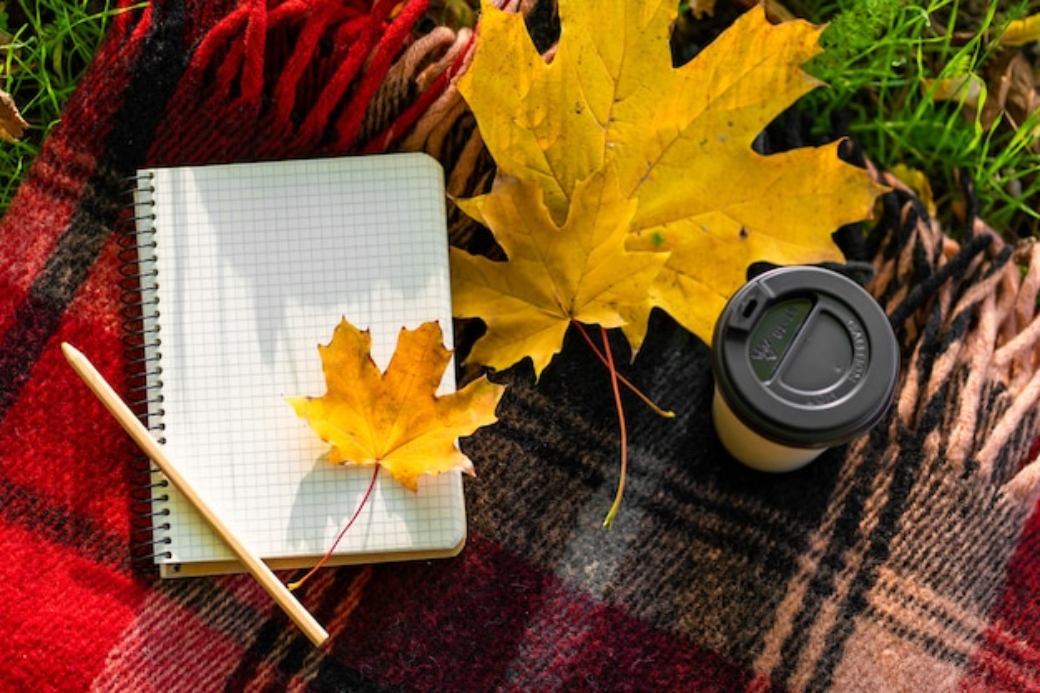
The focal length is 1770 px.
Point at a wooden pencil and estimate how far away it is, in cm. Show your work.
Position in the image: (195, 496)
Opposite edges: (62, 346), (321, 642)
Span in pixels = √((321 − 62)² + (642 − 346)²) = 393 px
Physical span ≈ 18.7 cm
Distance from the camera = focal length × physical span / span in pixels = 1770 × 18.7 / 393 = 84.2 cm
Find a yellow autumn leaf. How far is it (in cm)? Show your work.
Position in the image: (396, 406)
Opposite edges: (289, 398), (492, 422)
Span in pixels = √((492 − 289)² + (422 − 398)²) = 204 px
Physical span ≈ 9.7 cm
Distance from the camera = focal length × physical span / span in pixels = 1770 × 9.7 / 204 = 84.2 cm
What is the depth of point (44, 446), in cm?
86.6
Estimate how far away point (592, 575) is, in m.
0.873
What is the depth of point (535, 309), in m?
0.862
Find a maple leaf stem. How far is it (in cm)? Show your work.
Position in the image: (623, 432)
Opposite edges: (602, 326), (612, 525)
Span in pixels = √((612 − 602)² + (525 − 326)²) = 199 px
Physical span ≈ 9.9 cm
Distance from the camera = focal length × physical span / span in pixels = 1770 × 9.9 / 199 = 88.1 cm
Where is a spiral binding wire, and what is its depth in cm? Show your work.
Position in the image: (145, 364)
Opposite edges: (138, 175), (152, 560)
Span in pixels = √((152 − 138)² + (560 − 175)²) = 385 px
Physical span ≈ 19.0 cm
Distance from the camera = focal length × physical span / span in pixels = 1770 × 19.0 / 385 = 87.4 cm
